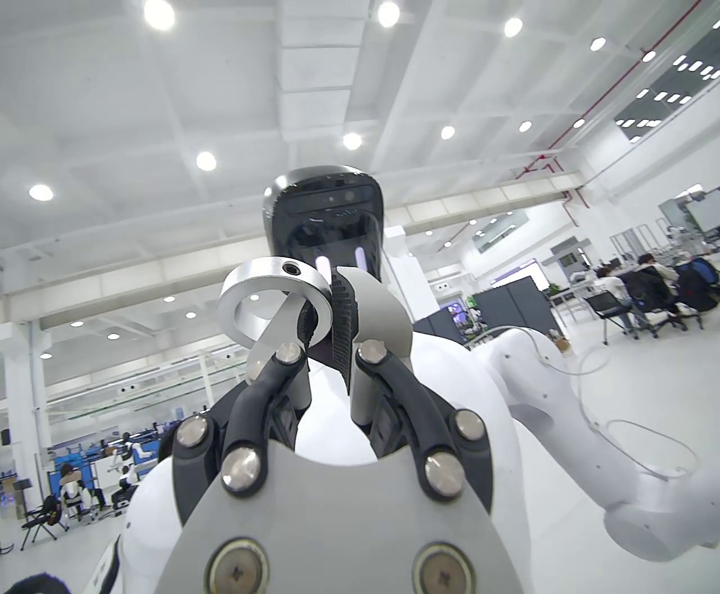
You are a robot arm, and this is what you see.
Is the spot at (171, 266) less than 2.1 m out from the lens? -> no
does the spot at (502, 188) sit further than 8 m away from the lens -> no
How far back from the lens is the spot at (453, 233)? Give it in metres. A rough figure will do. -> 6.2 m or so.
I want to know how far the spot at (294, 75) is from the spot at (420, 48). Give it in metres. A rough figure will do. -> It's about 1.5 m.
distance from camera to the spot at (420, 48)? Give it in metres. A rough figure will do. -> The spot at (420, 48) sits about 2.9 m away.
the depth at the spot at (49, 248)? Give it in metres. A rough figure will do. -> Around 3.7 m.
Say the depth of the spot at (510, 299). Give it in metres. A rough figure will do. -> It's 3.2 m away.
